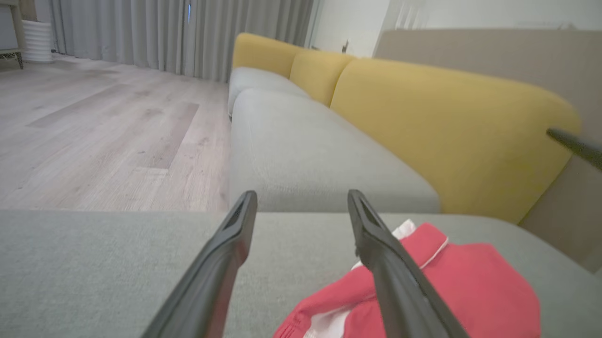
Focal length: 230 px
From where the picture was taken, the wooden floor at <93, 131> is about 45.8 inches away.
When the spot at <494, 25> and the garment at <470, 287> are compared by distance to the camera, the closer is the garment at <470, 287>.
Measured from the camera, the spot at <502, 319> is 7.7 inches away.
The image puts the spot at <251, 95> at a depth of 45.3 inches.
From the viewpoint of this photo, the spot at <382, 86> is 41.6 inches away.
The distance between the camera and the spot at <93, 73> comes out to 82.9 inches.
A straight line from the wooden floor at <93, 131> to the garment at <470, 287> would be 63.4 inches long.
